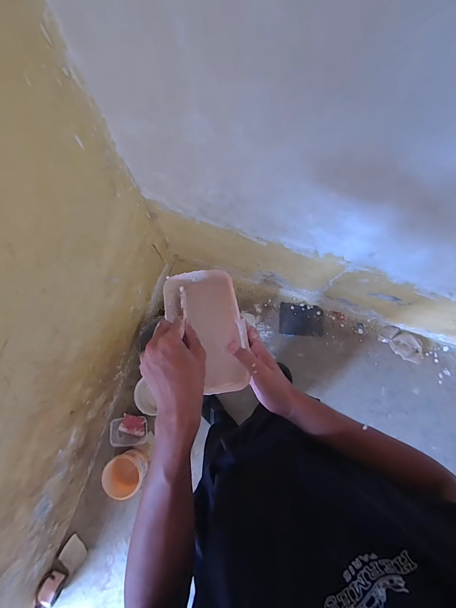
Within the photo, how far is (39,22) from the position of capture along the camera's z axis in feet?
1.583

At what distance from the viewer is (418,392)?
58.12 inches

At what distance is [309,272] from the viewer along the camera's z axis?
127.6 cm

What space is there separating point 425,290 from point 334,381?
2.177 feet

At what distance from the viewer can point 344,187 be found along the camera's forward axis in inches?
26.75

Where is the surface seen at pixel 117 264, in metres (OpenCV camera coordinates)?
(-0.379, -0.136, 1.005)

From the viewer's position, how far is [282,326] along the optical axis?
155.1 cm

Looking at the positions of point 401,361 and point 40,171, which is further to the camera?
point 401,361

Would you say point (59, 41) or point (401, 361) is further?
point (401, 361)

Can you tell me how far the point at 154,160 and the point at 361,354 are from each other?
4.341ft

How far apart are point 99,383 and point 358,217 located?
1.098m

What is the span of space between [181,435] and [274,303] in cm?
128.7

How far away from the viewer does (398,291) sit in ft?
3.638

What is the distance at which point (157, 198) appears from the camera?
39.83 inches

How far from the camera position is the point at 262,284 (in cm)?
151.2

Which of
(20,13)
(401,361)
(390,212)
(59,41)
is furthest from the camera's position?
(401,361)

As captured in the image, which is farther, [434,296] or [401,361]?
[401,361]

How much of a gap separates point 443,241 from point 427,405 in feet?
3.436

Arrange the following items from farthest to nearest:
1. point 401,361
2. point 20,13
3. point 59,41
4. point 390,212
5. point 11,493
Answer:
point 401,361 > point 11,493 > point 390,212 > point 59,41 > point 20,13

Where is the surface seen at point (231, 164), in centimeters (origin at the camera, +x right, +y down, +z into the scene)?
(0.8, -34.6, 72.9)

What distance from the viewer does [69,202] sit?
2.262 feet

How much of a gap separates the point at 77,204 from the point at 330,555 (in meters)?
0.825

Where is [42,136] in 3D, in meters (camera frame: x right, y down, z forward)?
(-0.351, -0.316, 0.556)
